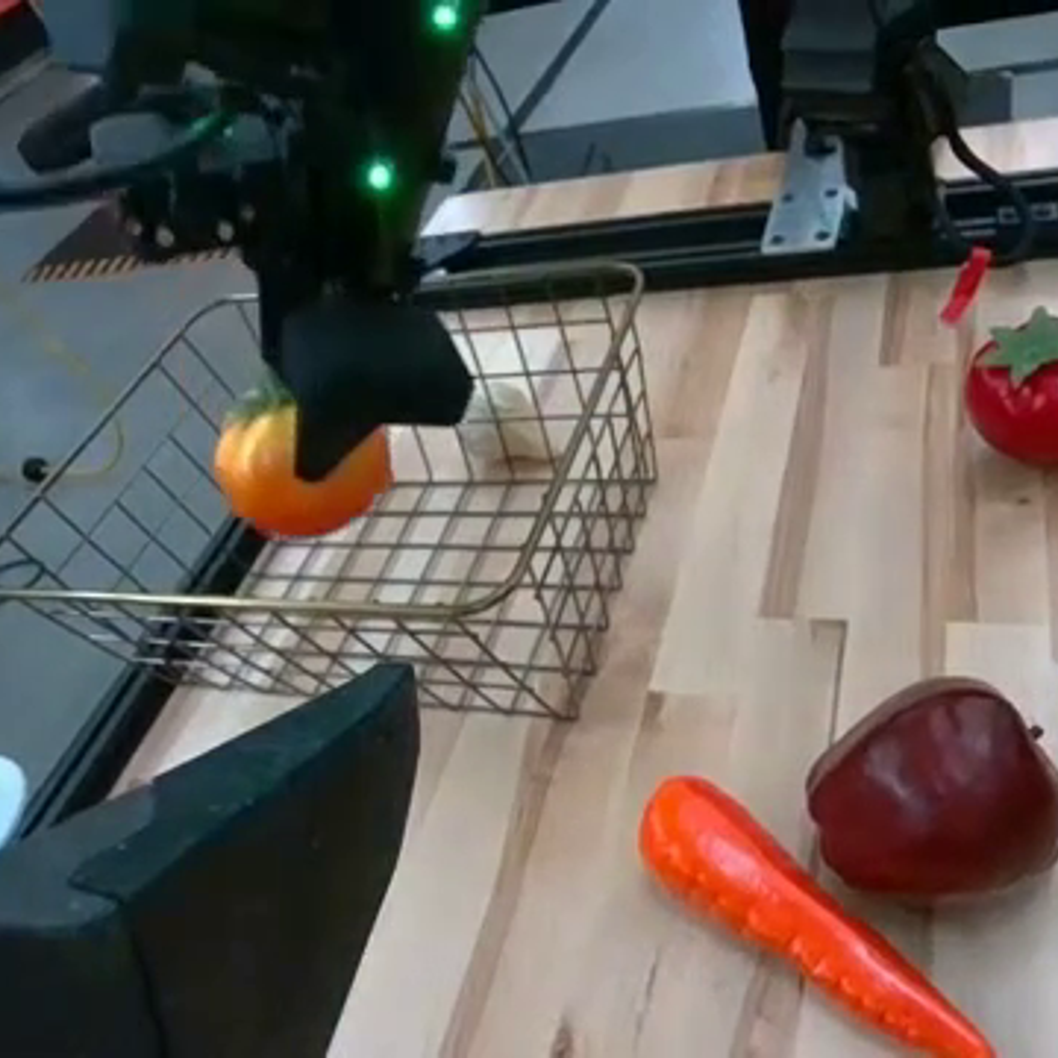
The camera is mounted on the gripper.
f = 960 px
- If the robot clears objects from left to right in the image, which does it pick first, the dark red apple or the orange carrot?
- The orange carrot
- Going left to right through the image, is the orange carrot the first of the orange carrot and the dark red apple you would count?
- Yes
